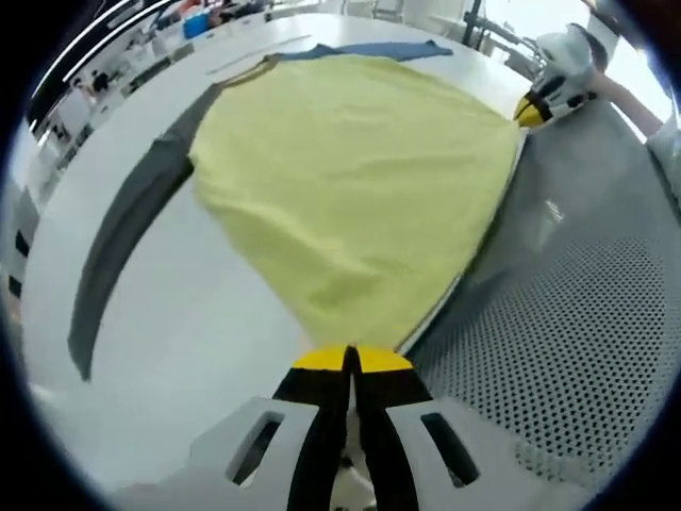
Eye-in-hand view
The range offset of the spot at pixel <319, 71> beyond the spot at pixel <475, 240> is 11 cm.
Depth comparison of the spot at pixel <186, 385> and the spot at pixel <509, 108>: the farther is the spot at pixel <509, 108>.
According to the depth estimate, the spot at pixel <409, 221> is 16 cm from the camera.
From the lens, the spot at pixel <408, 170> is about 18 cm away.
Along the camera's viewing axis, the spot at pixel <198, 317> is 13 cm out.
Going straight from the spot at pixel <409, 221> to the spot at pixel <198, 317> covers 17 cm.
